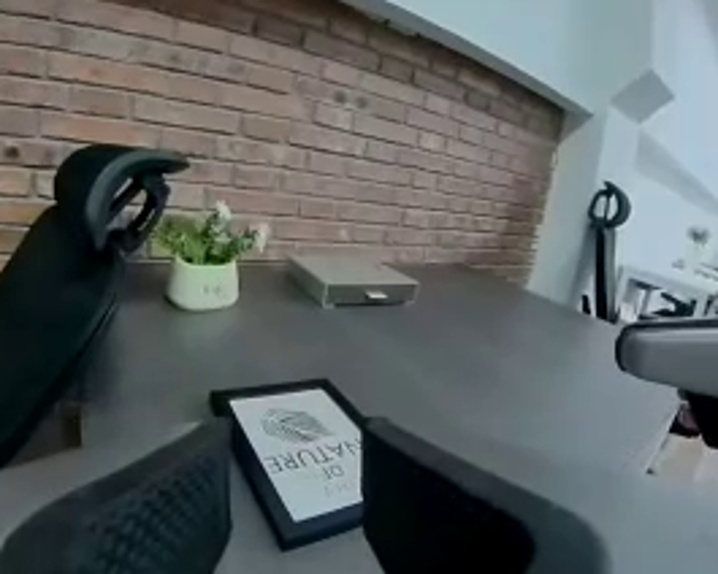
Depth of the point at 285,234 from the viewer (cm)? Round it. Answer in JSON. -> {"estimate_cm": 99}
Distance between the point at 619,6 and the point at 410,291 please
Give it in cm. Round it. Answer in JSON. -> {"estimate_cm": 151}
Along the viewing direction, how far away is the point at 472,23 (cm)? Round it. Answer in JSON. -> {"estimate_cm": 95}
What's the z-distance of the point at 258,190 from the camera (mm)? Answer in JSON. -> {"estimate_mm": 901}
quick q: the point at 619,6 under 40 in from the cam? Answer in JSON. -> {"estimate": false}
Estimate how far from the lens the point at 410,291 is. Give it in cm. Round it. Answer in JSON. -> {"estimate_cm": 90}
